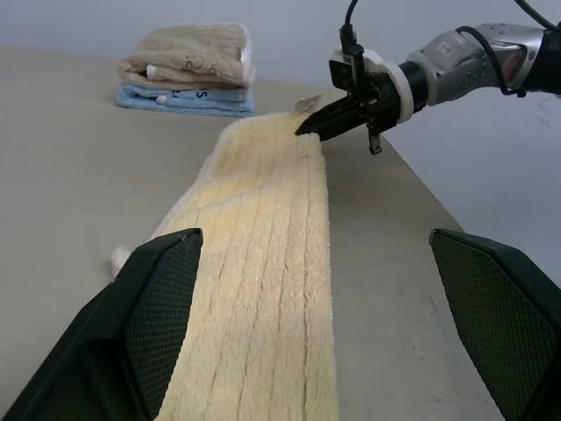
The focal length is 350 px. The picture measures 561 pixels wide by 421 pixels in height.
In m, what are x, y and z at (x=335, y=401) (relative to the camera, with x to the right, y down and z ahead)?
(0.023, 0.078, 0.140)

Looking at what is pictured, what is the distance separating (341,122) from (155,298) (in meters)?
0.302

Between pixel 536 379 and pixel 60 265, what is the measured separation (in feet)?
0.670

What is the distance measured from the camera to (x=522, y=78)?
1.075 ft

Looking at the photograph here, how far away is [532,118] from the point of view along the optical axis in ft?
2.303

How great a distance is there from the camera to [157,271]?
71mm

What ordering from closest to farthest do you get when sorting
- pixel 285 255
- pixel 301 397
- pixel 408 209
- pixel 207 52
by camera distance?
pixel 301 397
pixel 285 255
pixel 408 209
pixel 207 52

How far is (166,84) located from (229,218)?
23.5 cm

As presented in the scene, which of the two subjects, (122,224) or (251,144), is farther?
(251,144)

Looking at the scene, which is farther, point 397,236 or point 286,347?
point 397,236

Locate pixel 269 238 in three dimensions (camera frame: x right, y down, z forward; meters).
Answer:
(-0.007, 0.017, 0.217)

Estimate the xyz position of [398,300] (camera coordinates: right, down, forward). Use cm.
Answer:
(6.9, 5.2, 19.9)

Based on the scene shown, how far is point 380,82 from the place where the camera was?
12.66 inches

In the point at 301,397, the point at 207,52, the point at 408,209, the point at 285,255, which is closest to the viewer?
the point at 301,397

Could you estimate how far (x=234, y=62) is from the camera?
0.381 meters

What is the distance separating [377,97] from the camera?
1.077 ft

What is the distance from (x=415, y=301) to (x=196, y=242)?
0.151 m

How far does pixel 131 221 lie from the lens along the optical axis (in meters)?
0.224

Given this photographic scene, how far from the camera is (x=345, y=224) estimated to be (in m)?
0.256

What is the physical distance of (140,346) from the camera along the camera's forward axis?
0.064m

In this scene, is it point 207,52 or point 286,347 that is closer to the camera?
point 286,347

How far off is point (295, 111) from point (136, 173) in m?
0.215

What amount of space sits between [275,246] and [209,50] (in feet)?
0.903
